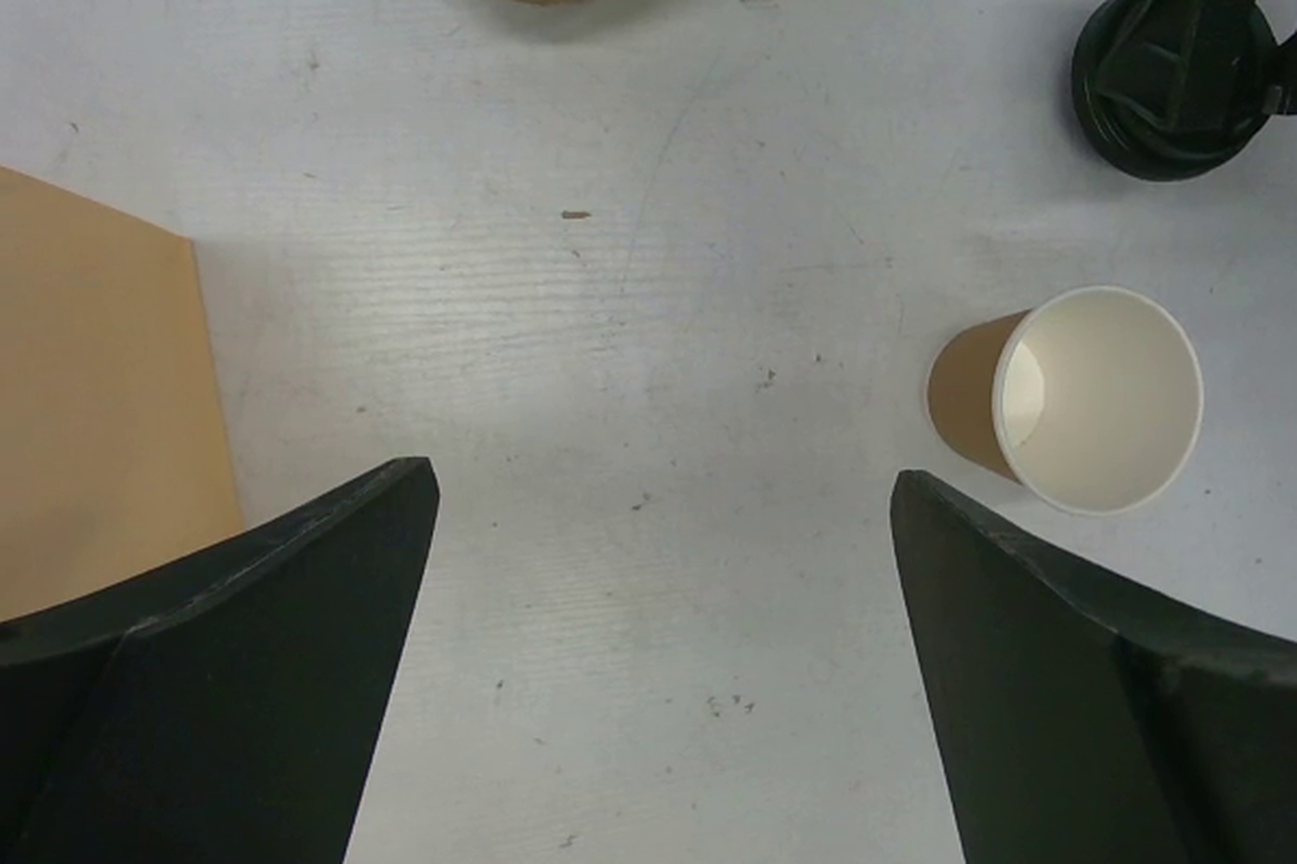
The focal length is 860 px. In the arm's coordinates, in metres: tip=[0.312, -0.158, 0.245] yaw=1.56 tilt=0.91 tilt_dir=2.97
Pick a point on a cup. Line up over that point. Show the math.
Cup: at (1070, 395)
Where the gripper would land: (581, 426)
Offset right in the image ≈ 0.230 m
Offset up in the image ≈ 0.015 m
Image right, in the arm's axes = (cos(yaw), sin(yaw)) = (cos(1.56), sin(1.56)) = (0.011, 1.000)
Image up, in the arm's axes = (-sin(yaw), cos(yaw)) = (-1.000, 0.011)
Move = offset right * image right + offset up * image up = 0.230 * (0.011, 1.000) + 0.015 * (-1.000, 0.011) = (-0.012, 0.230) m
New position = tip + move = (0.312, -0.158) + (-0.012, 0.230) = (0.300, 0.072) m
Distance to move = sqrt((-0.012)^2 + 0.230^2) = 0.230 m
Lined up before the move (within 0.02 m)? 0.230 >= 0.02, so no
